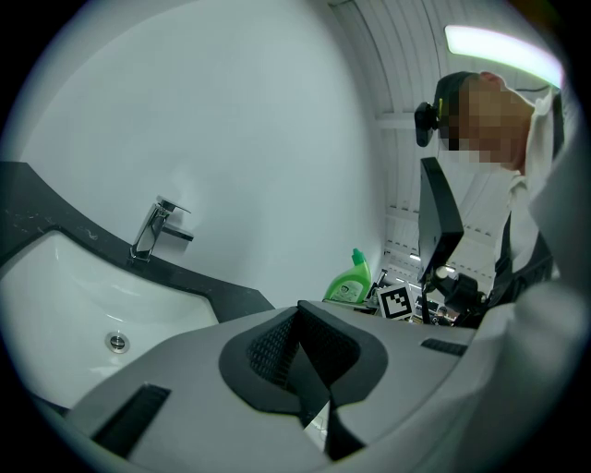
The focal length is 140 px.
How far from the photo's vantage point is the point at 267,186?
0.543 metres

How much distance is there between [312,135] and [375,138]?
1100mm

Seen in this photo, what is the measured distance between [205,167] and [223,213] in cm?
16.3

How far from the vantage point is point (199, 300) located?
0.320 meters

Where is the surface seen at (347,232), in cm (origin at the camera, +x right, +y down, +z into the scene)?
(47.9, -1.6, 126.3)

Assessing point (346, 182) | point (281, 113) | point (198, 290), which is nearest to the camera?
point (198, 290)

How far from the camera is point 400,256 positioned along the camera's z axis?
3513 mm

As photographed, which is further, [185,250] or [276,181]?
[276,181]

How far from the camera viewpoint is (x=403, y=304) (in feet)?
0.659

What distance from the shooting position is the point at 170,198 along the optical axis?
12.43 inches

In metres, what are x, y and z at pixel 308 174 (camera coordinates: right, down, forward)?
(0.064, -0.313, 0.691)

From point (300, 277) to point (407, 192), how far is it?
7.460 ft

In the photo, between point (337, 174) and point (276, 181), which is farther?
point (337, 174)

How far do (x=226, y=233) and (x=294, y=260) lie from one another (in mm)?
437

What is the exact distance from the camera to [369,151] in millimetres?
1183

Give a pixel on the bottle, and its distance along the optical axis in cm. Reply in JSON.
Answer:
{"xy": [347, 285], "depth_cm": 29.8}

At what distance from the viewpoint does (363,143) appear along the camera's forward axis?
1048 millimetres

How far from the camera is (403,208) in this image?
224.9 centimetres
